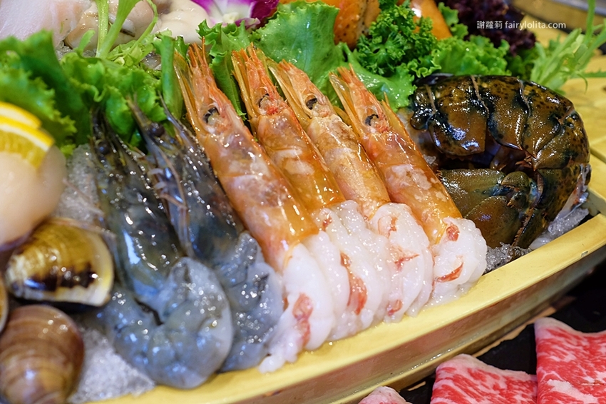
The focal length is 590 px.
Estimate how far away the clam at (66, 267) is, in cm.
26.4
